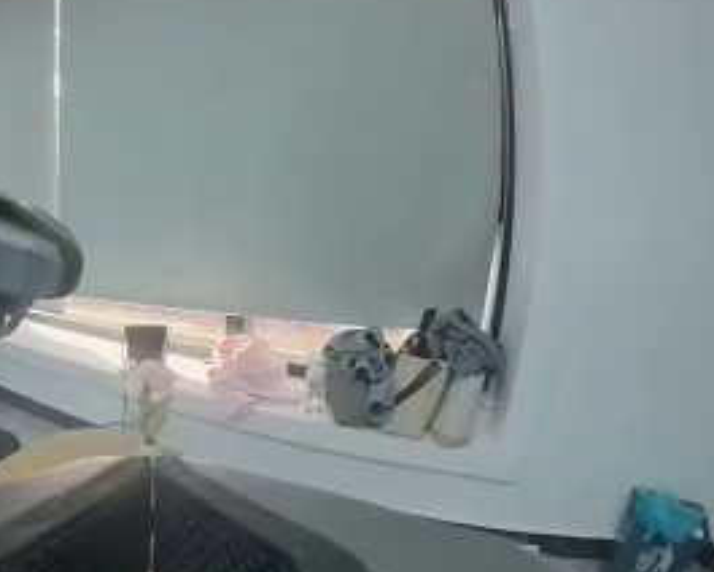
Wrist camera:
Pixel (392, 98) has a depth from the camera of 129 cm.
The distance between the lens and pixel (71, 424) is 142 cm.
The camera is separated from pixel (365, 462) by 131 cm.
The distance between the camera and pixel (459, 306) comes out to 143 cm.
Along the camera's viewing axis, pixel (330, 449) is 131 cm out.
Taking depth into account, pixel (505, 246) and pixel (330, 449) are 83 cm apart.
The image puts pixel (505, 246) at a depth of 137 cm.
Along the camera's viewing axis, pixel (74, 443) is 82 cm out.
